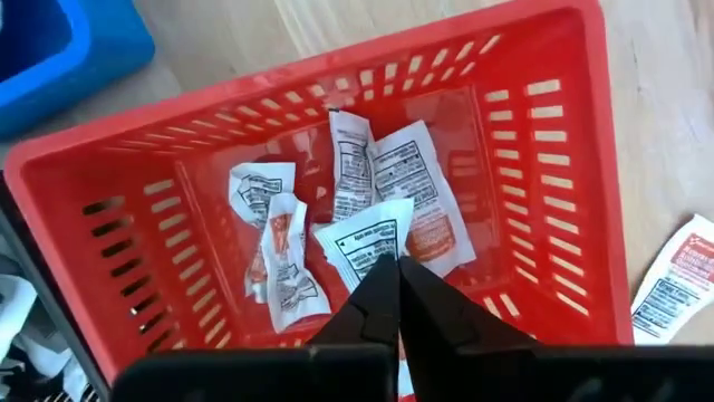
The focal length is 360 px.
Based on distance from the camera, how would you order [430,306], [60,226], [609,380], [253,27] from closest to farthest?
[609,380] < [430,306] < [60,226] < [253,27]

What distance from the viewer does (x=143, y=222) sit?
4.96 inches

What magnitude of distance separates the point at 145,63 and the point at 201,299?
9.3cm

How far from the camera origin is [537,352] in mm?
35

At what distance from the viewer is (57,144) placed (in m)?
0.090

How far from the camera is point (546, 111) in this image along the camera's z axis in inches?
4.02

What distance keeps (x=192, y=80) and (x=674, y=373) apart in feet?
0.507

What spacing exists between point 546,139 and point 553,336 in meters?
0.068

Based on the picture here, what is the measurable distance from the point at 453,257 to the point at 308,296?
0.063m

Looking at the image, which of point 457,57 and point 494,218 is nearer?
point 457,57

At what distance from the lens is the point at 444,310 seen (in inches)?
2.75

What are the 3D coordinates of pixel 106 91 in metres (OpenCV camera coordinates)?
(-0.098, -0.044, 0.139)

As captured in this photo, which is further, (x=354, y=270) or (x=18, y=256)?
(x=354, y=270)

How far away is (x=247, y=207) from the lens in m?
0.140

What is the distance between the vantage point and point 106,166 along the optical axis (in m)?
0.112

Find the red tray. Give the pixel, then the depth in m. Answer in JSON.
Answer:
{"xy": [558, 168], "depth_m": 0.104}

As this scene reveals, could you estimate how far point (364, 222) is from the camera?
5.27 inches

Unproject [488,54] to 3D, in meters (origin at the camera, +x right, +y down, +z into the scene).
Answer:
(0.038, -0.044, 0.106)

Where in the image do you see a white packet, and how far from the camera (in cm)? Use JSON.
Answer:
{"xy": [368, 239], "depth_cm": 13.5}
